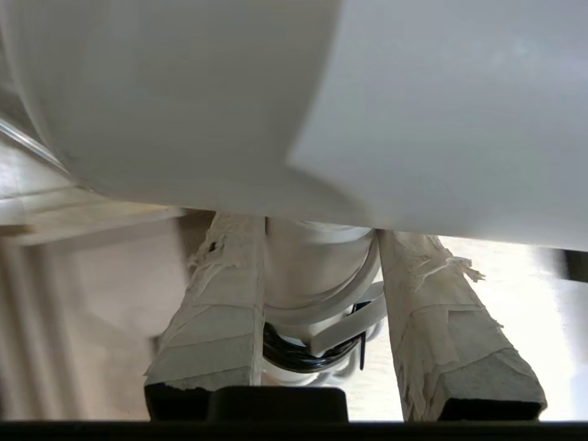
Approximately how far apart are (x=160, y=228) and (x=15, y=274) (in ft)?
0.888

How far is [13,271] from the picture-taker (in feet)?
2.075

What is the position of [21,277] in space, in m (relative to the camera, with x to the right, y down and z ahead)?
(-0.452, 0.094, 0.644)

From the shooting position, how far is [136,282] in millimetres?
815

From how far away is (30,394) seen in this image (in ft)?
1.977

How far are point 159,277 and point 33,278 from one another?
0.226 meters

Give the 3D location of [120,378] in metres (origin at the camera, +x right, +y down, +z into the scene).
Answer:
(-0.354, 0.323, 0.801)

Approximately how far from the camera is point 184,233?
2.785 ft

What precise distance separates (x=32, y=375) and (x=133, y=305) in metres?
0.221

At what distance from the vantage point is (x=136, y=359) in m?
0.811

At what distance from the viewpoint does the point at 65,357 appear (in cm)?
75.3

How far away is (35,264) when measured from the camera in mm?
719

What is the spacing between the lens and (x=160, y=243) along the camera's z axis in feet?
2.727

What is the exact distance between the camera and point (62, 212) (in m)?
1.003

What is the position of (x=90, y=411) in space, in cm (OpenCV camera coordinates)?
(-40.1, 37.7, 76.8)
